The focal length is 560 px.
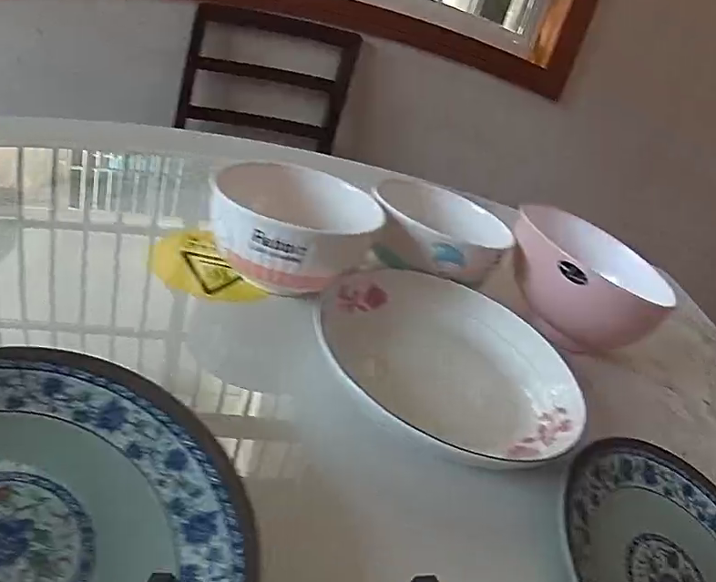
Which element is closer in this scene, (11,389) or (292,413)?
(11,389)

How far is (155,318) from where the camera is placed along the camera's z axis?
1.022ft

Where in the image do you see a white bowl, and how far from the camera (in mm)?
(291, 235), 322 mm

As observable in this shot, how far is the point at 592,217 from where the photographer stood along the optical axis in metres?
1.504

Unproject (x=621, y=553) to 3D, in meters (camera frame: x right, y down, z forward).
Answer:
(0.150, 0.132, 0.259)

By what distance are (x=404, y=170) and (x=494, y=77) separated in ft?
1.060

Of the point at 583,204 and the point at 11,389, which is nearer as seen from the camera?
the point at 11,389

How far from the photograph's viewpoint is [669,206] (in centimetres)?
153.2

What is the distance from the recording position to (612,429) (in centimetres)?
37.3

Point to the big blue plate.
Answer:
[0,546]

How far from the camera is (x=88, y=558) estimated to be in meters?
0.165

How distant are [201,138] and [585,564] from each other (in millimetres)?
581

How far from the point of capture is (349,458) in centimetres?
26.3

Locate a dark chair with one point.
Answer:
(269,73)

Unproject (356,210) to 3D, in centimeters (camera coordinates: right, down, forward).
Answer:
(0.0, -5.9, 40.6)

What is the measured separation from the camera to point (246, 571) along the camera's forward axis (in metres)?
0.164

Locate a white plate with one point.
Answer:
[452,381]

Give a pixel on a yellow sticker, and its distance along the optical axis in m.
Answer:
(202,268), 0.375 m

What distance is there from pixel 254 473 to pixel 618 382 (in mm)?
335

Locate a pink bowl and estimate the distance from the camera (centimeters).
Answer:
(592, 287), 38.1 centimeters

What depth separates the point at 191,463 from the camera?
0.202 m

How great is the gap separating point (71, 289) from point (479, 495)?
26.5cm
